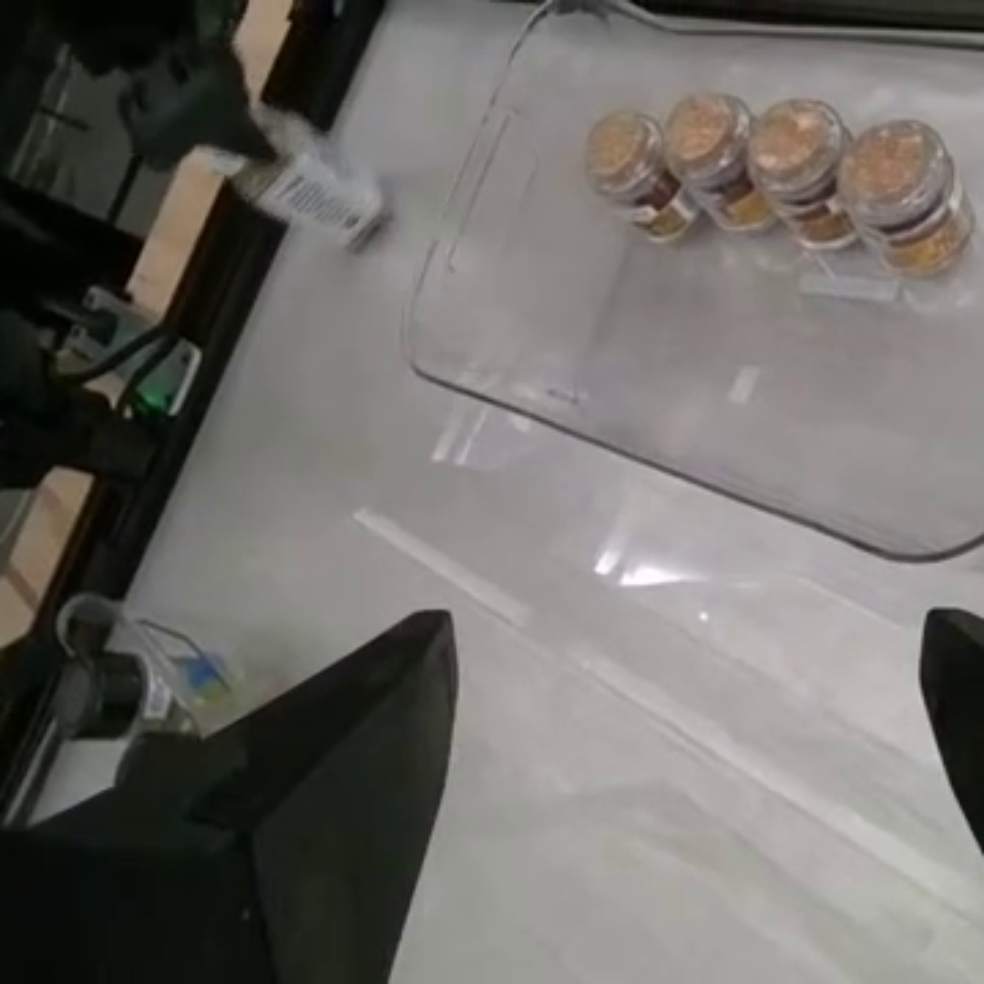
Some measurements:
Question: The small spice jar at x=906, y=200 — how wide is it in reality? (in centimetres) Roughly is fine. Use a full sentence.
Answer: Side to side, the width of the small spice jar at x=906, y=200 is about 4 cm.

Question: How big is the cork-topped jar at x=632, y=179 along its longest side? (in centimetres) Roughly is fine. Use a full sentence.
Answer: Judging from the image, the cork-topped jar at x=632, y=179 is about 6 cm long.

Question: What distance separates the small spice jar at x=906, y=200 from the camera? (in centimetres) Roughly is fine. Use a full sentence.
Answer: The camera is separated from the small spice jar at x=906, y=200 by 31 cm.

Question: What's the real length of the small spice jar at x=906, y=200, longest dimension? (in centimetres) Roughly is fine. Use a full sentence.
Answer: The longest side of the small spice jar at x=906, y=200 is approximately 6 cm.

